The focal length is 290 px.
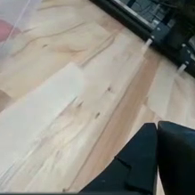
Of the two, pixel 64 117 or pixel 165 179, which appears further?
pixel 64 117

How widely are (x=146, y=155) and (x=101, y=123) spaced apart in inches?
12.07

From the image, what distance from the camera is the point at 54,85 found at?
0.383 m

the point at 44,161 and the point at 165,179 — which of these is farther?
the point at 44,161

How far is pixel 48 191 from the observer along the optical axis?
266 mm

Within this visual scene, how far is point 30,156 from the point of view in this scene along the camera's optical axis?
283mm

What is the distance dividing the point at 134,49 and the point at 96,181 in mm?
598

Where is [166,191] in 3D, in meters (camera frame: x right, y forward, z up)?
(0.022, 0.088, -0.029)

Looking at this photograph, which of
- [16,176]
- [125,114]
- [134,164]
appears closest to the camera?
[134,164]

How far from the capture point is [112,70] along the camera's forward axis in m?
0.509

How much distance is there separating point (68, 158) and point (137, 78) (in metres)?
0.278

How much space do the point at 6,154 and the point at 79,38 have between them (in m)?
0.304

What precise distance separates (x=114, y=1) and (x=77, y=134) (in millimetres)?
496

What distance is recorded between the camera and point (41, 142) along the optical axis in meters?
0.302

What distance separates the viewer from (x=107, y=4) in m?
0.711

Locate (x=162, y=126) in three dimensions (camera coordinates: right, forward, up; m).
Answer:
(0.022, 0.096, -0.010)

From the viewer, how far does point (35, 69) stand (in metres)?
0.383

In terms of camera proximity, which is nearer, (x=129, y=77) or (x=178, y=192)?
(x=178, y=192)

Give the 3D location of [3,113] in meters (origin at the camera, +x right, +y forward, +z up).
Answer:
(-0.093, 0.302, -0.016)

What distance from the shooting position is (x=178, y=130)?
0.090 metres

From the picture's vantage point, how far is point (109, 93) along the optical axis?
1.451ft

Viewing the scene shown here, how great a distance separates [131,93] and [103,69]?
6.2 cm

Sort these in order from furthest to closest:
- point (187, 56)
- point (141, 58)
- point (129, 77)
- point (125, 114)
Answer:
point (187, 56)
point (141, 58)
point (129, 77)
point (125, 114)
